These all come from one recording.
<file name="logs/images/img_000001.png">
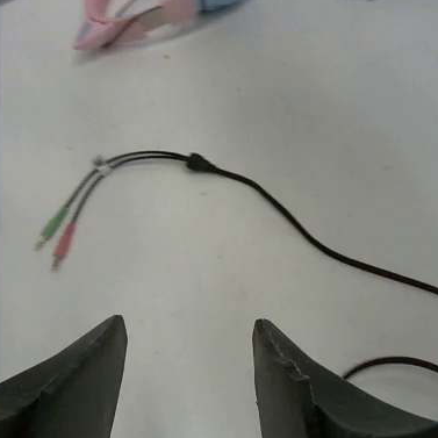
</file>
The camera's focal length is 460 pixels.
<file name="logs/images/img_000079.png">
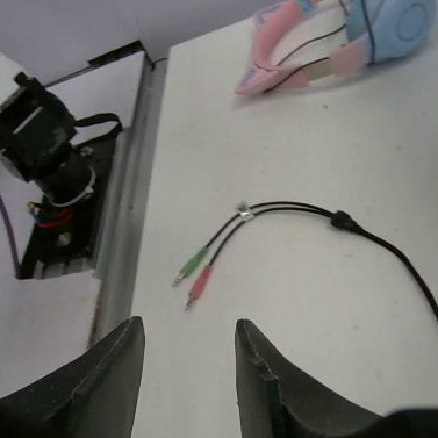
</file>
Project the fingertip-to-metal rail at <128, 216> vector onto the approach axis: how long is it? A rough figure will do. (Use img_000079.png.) Something like 309 mm.
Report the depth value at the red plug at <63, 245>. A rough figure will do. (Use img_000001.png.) Estimated at 402 mm.
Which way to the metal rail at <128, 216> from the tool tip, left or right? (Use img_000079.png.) Left!
